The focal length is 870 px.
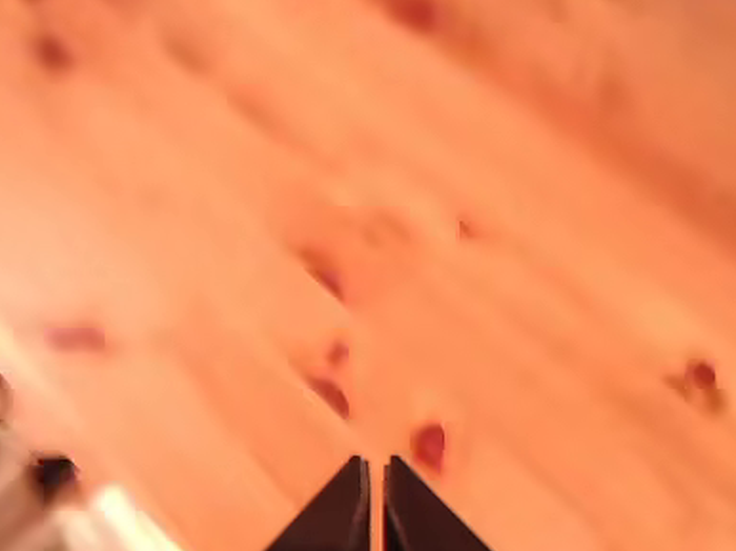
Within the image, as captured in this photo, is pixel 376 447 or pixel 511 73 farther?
pixel 511 73

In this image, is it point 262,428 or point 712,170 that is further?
point 712,170

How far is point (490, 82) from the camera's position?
1.900 ft

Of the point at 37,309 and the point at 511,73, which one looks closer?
the point at 37,309

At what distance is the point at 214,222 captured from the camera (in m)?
0.500

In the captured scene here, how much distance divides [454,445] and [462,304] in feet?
0.277

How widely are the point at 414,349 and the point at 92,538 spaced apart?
0.598ft

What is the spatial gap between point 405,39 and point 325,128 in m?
0.102

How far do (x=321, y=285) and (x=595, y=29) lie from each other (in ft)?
0.958

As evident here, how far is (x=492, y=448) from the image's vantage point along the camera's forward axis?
1.401 ft

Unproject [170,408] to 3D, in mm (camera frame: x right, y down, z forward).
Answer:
(-98, 67, 430)

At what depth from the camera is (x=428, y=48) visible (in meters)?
0.595

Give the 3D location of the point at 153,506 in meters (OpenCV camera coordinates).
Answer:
(-0.100, 0.108, 0.400)

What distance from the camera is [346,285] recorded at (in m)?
0.479

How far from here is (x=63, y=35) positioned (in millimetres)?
582

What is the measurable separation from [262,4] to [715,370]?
15.08 inches

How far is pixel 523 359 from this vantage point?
45.7 centimetres

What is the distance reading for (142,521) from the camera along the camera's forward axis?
0.395 m

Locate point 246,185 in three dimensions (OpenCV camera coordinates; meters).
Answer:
(-0.072, -0.053, 0.516)

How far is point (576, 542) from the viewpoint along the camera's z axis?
0.403m

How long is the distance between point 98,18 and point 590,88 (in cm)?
33.4
